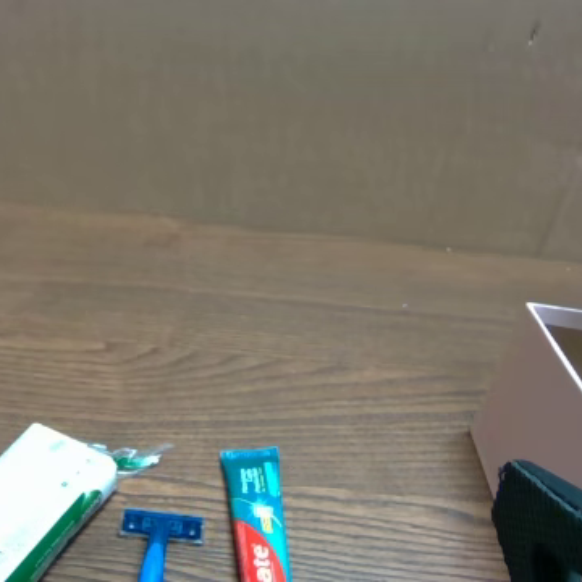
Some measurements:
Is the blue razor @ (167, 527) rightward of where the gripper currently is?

no

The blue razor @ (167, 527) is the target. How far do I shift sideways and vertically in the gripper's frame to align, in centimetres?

3.7 cm to the left, then 14.7 cm down

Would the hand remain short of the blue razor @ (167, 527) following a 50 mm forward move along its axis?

yes

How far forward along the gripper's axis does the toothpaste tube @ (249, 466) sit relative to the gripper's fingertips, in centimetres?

15.5 cm

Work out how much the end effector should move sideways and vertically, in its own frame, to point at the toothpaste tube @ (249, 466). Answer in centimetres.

0.4 cm to the right, then 14.9 cm down

